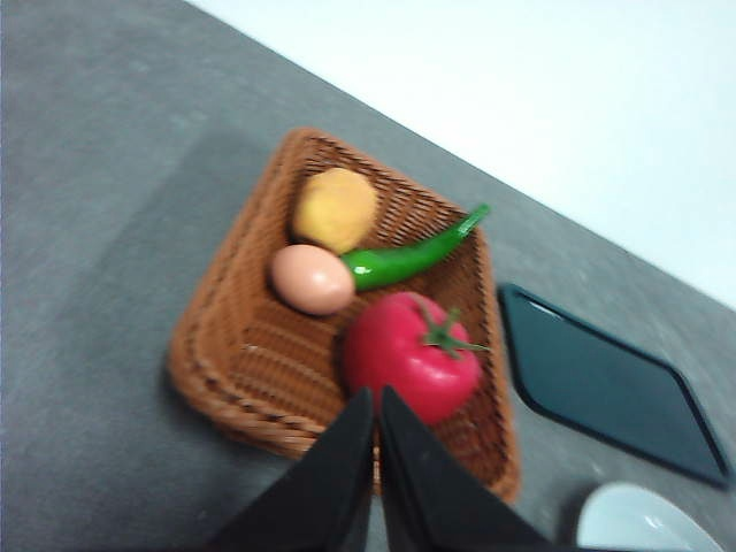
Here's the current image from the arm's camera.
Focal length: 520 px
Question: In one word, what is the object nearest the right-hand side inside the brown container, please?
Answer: Tomato

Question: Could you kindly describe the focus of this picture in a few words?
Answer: Soft and slightly blurry

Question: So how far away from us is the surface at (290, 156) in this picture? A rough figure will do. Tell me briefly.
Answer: It's 39 cm away.

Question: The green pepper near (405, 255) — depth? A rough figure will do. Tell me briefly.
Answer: It's 42 cm away.

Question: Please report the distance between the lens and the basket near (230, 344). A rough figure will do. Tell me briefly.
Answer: Approximately 30 cm.

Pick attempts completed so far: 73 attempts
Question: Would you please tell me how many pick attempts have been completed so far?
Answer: So far, 73 pick attempts have been completed.

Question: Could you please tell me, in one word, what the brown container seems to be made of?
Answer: Wicker

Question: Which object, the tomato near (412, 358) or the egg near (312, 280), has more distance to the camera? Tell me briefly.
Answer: The egg is deeper.

